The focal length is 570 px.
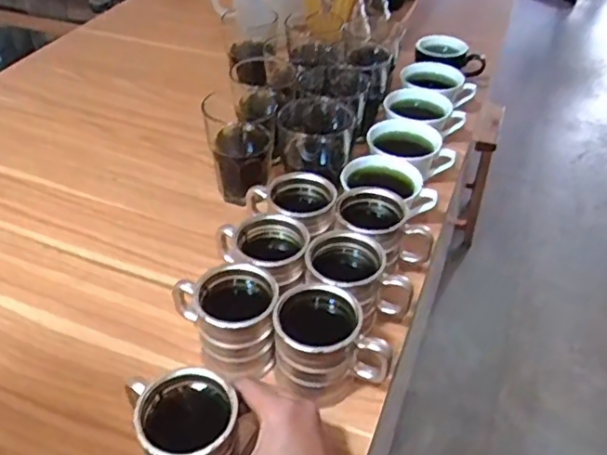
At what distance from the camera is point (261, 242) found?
60.7 cm

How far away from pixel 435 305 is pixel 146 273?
1.369m

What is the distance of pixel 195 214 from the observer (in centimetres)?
72.1

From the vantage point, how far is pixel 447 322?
1864mm

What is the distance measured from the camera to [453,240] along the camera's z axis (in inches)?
87.76

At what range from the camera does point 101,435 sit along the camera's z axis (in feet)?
1.601

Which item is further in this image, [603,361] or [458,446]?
[603,361]

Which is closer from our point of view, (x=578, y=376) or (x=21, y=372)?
(x=21, y=372)

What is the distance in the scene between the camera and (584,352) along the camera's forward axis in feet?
5.970

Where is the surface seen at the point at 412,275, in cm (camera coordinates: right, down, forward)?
(12.0, 5.3, 64.1)

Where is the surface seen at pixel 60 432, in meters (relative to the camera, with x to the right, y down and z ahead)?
(-0.212, 0.180, 0.490)

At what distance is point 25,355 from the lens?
547mm

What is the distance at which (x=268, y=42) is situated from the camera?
0.893m

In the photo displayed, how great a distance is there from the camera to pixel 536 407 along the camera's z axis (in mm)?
1685

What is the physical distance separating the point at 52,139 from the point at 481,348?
4.877 feet

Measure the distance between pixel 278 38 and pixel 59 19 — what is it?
1.152 m

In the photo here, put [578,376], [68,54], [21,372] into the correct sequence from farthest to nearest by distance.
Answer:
[578,376]
[68,54]
[21,372]

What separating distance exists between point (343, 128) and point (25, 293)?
40.4 centimetres

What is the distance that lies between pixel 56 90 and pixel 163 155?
0.919ft

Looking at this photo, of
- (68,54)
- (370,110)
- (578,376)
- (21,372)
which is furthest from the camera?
(578,376)

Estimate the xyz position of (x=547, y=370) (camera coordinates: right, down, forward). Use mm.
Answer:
(762, 450, 1830)

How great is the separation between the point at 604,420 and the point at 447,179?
4.167ft

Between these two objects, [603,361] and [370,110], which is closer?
[370,110]
